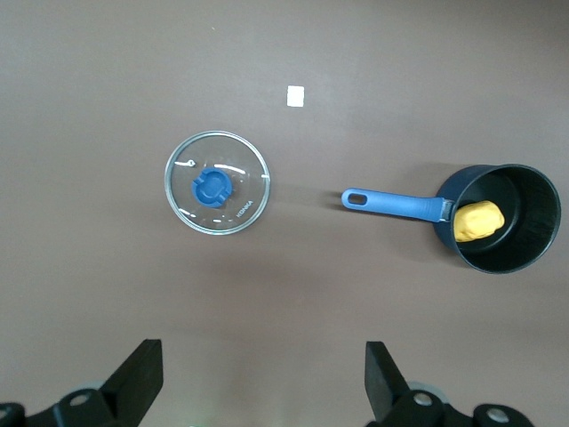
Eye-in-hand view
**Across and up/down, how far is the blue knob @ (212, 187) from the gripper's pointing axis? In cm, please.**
10.5 cm left, then 7.6 cm up

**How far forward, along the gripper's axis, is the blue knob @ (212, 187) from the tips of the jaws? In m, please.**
approximately 0.368 m

